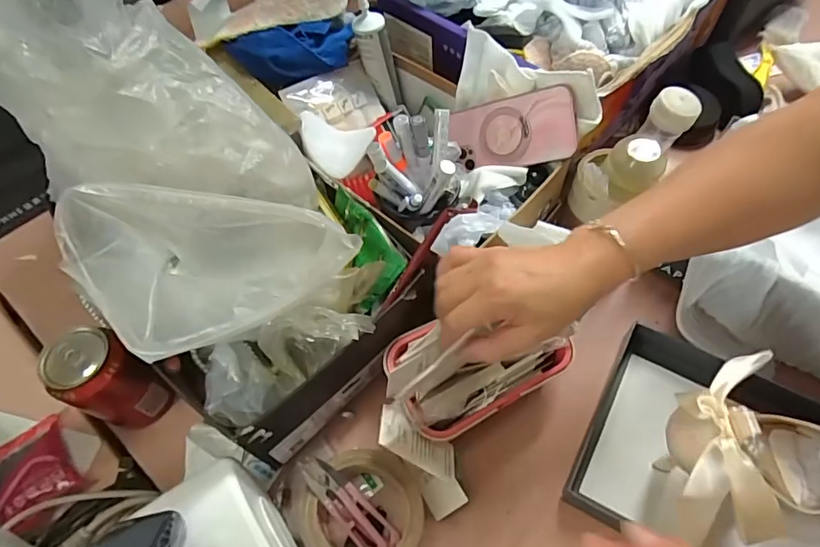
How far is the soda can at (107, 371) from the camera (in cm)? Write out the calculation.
Opposite edges: (57, 339), (152, 423)
True size across the view ≈ 11.3 cm
Size in the image = √((152 - 57)² + (423 - 339)²) = 127 px
Focal length ≈ 510 px
Distance = focal length · true size / size in the image = 510 · 11.3 / 127 = 45.4 cm
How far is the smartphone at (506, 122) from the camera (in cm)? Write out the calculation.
Opposite edges: (449, 139), (575, 116)
True size across the view ≈ 13.5 cm
Size in the image = √((575 - 449)² + (139 - 116)²) = 128 px
Distance = focal length · true size / size in the image = 510 · 13.5 / 128 = 53.8 cm
